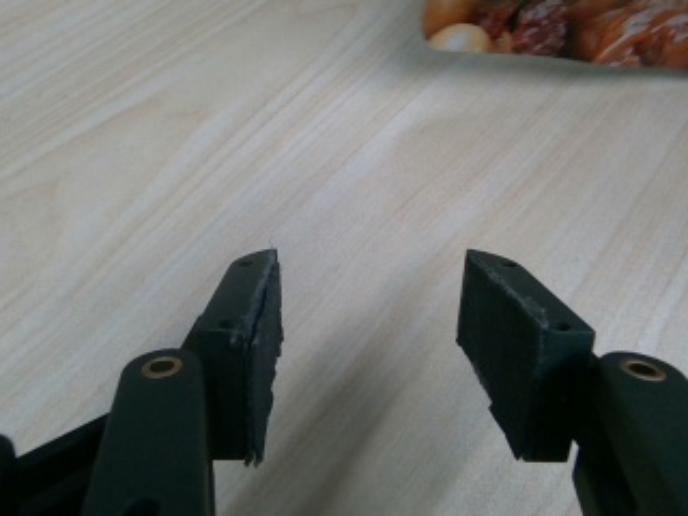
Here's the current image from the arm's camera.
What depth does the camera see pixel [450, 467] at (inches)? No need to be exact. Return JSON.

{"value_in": 5}

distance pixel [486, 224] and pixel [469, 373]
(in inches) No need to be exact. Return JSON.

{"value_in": 2}

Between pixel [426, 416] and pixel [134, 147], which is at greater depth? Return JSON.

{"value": "pixel [134, 147]"}

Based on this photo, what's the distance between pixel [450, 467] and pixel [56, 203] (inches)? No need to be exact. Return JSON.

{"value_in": 6}

